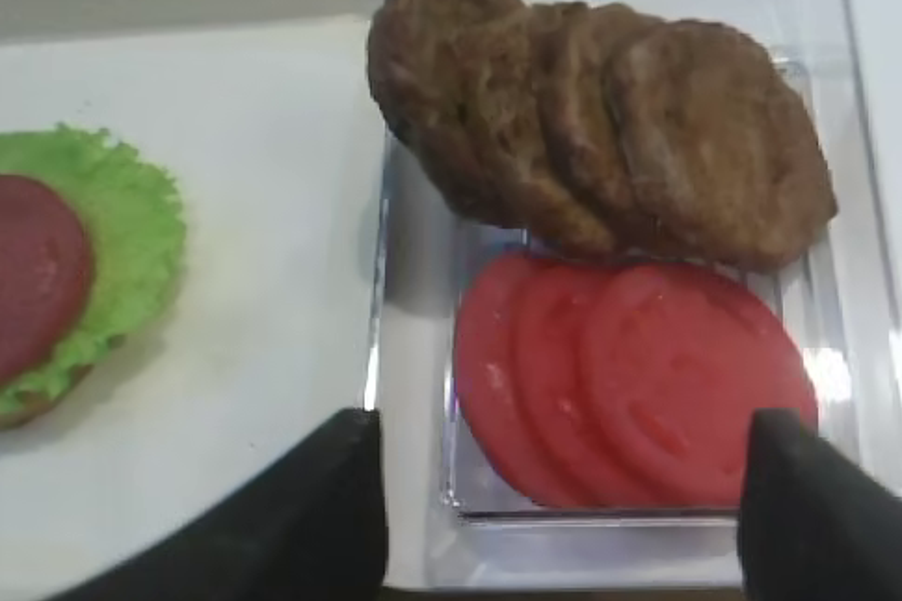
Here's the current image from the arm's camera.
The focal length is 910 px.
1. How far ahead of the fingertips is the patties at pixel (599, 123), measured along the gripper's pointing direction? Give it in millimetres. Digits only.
177
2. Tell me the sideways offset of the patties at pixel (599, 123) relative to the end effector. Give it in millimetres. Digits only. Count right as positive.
+12
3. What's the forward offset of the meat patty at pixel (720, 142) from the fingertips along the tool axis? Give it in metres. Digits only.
0.183
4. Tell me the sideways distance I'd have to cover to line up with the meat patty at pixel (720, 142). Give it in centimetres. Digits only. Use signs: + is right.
+5.1
